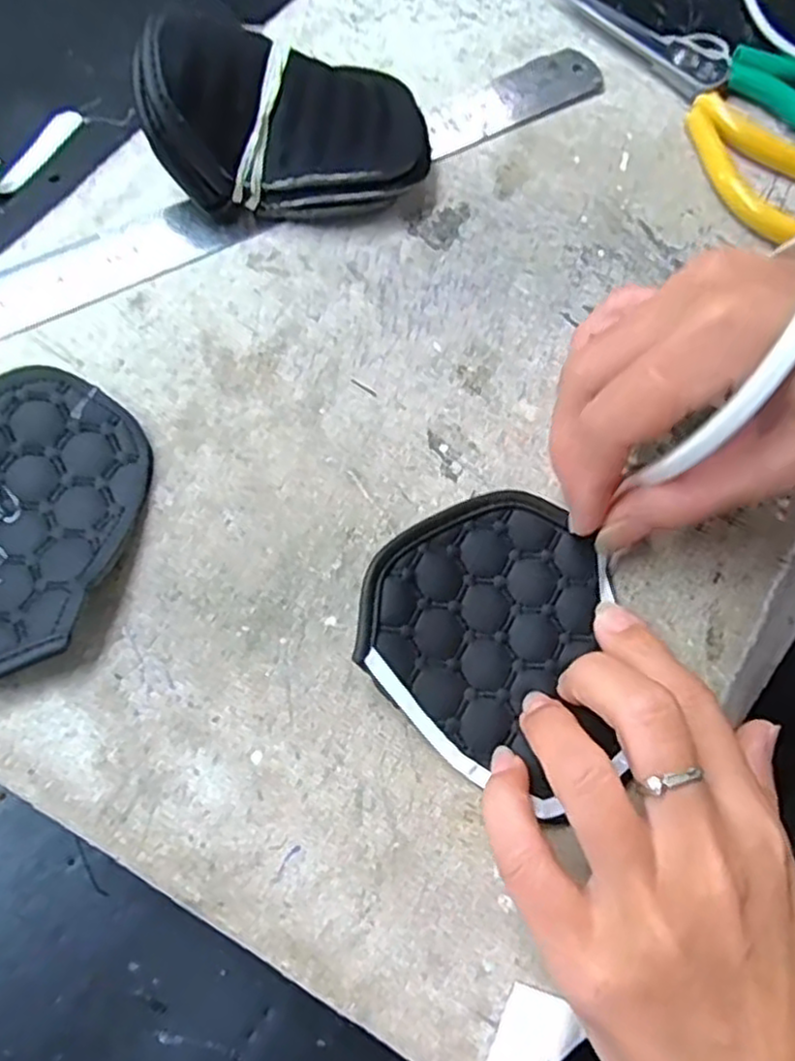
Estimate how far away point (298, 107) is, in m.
0.24
